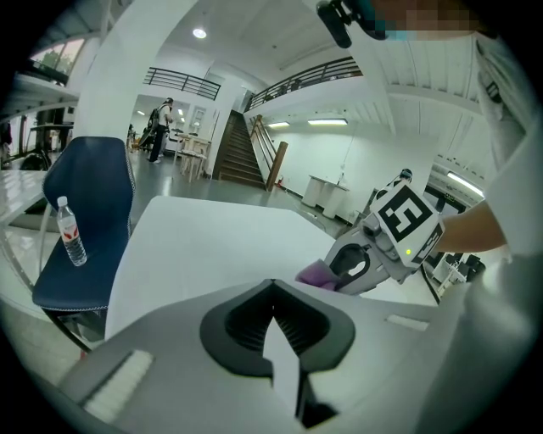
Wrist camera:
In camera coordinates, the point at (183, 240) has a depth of 0.22 meters.
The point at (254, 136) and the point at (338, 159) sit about 2.97 meters from each other.
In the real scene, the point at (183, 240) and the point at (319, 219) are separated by 2.40 meters, point to point.
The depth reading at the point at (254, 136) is 4.08 meters.
